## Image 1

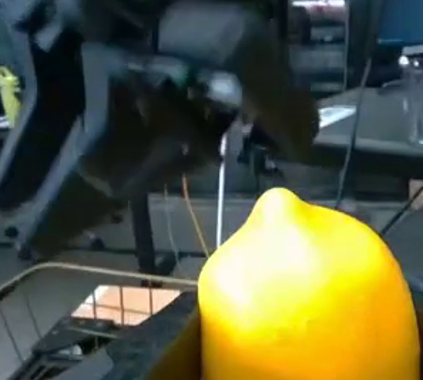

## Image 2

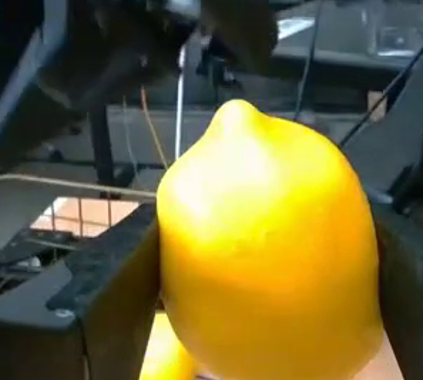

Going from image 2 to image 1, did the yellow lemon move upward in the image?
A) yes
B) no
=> B
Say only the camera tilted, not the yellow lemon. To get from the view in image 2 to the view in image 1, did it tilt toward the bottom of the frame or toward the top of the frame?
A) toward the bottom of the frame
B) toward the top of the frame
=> B
